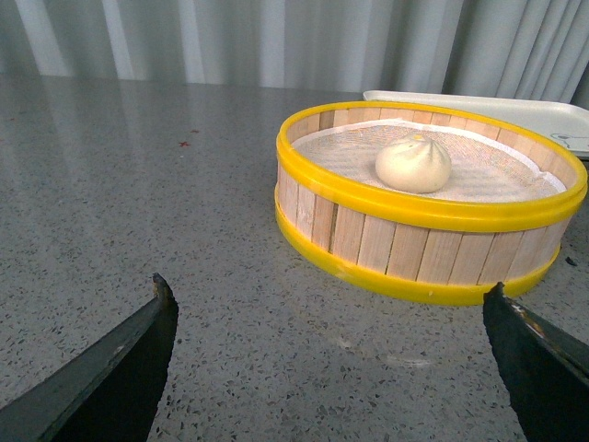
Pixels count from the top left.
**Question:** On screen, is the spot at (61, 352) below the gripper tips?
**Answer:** yes

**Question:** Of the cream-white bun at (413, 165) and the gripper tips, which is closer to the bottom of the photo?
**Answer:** the gripper tips

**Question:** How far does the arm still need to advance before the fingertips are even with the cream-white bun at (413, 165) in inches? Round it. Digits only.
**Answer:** 7

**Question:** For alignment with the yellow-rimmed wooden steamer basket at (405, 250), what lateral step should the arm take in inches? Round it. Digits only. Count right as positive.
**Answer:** 2

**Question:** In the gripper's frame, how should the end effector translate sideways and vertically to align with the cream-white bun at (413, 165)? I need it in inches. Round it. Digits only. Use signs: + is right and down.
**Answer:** (3, 1)

